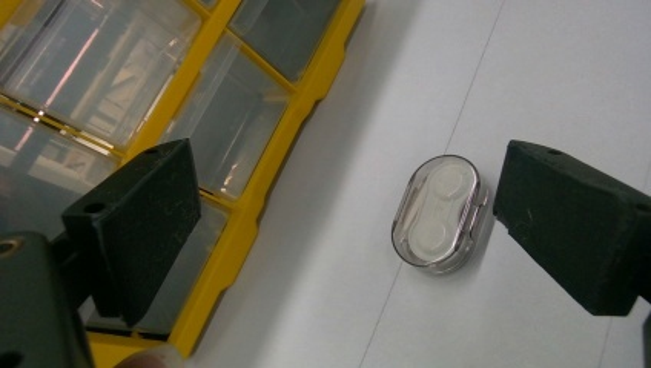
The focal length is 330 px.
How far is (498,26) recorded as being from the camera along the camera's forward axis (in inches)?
8.77

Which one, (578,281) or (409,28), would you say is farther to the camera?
(409,28)

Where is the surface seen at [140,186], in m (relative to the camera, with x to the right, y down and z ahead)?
(-0.039, 0.000, 0.071)

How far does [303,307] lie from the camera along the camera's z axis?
0.221 metres

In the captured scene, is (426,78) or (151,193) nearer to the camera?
(151,193)

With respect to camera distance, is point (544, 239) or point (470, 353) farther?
point (470, 353)

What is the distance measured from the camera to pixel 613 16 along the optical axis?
0.176 meters

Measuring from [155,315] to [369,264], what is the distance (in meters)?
0.174

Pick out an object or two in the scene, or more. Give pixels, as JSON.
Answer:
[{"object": "small clear case", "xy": [441, 212]}]

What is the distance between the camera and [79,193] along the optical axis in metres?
0.213

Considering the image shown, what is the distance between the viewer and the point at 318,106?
32.0 cm

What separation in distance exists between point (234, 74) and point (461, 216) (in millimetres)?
202

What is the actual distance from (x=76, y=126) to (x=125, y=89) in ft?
0.125

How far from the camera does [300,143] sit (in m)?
0.312

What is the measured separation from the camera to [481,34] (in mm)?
230

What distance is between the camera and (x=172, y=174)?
8.2cm

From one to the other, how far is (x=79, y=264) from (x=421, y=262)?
0.141m

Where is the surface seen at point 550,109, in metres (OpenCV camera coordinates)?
(0.119, -0.039, 0.175)
